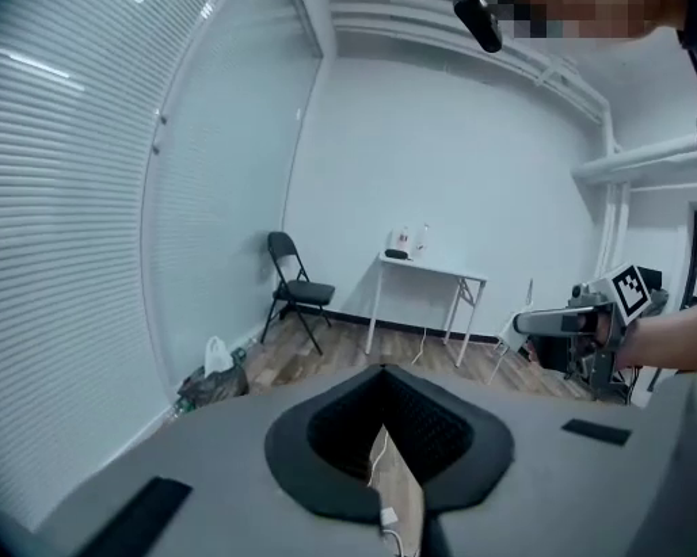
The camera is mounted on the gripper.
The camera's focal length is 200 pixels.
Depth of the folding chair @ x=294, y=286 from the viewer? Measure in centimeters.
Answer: Maybe 160.8 cm.
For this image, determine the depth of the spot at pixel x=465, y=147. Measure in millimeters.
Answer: Close to 1472 mm.
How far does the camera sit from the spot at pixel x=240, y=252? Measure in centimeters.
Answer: The camera is 122.6 cm from the spot at pixel x=240, y=252.
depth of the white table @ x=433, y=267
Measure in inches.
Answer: About 48.4 in from the camera.
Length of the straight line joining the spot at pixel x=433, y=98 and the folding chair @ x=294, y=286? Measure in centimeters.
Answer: Approximately 214.0 cm.
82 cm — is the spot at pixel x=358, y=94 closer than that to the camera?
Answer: No
